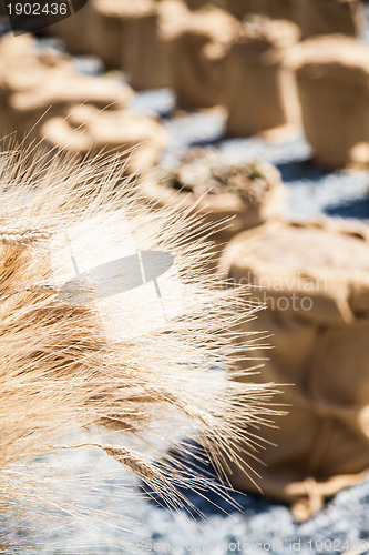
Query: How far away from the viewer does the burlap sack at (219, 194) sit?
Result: Roughly 2.65 m.
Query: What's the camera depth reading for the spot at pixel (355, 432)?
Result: Roughly 2.09 m.
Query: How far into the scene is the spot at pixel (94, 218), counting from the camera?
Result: Roughly 1.48 m.
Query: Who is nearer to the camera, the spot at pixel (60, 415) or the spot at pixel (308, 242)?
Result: The spot at pixel (60, 415).
